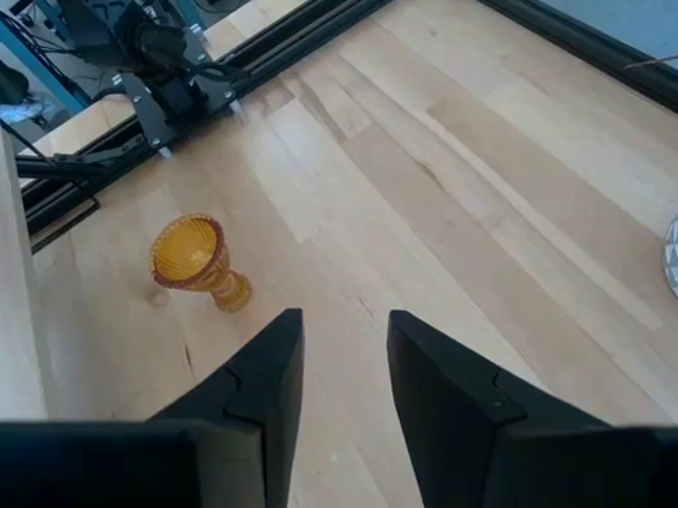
### Say someone nudges the black bar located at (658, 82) straight toward the middle of the picture. Would it slide right or left?
Left

### If you kept only the pixel columns with index below width / 2, would the black bar still be visible?
No

